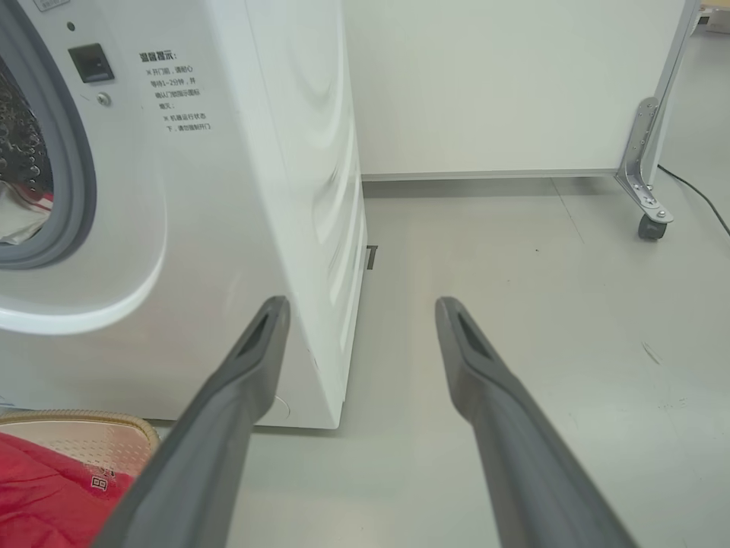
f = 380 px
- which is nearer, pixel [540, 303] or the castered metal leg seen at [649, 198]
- Pixel [540, 303]
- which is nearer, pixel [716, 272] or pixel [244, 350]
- Pixel [244, 350]
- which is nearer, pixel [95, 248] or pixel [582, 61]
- Pixel [95, 248]
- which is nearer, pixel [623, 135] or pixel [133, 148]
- Pixel [133, 148]
